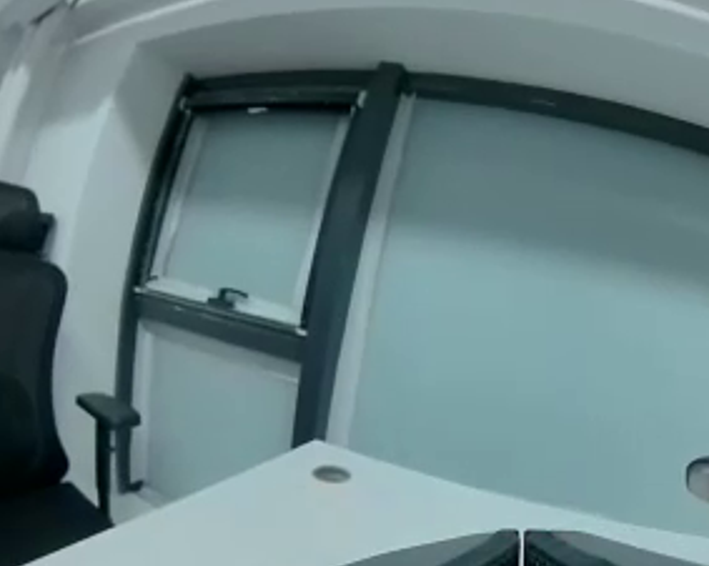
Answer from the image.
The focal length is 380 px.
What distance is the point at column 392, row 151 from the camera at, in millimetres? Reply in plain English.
The point at column 392, row 151 sits about 1250 mm away.
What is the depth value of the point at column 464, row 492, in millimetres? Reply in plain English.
Close to 616 mm.
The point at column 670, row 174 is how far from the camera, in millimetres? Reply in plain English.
Its depth is about 853 mm.
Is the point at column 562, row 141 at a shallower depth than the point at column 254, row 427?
yes
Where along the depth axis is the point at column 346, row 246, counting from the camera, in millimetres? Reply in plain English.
1186 mm from the camera.
